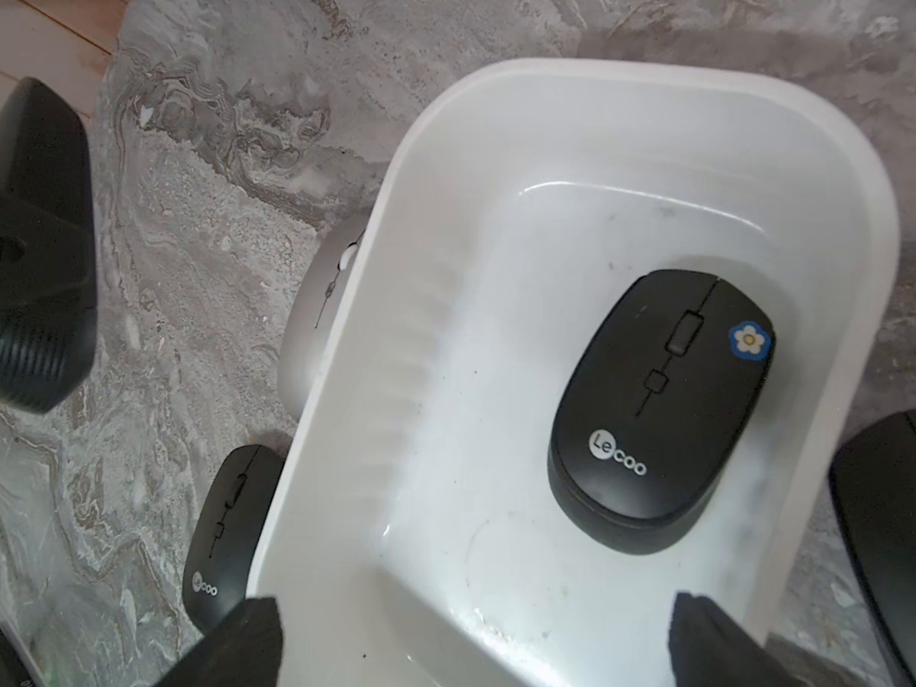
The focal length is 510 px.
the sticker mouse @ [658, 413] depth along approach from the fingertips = 0.080 metres
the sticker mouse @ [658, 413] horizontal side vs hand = Right
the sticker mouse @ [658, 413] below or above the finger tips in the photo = Above
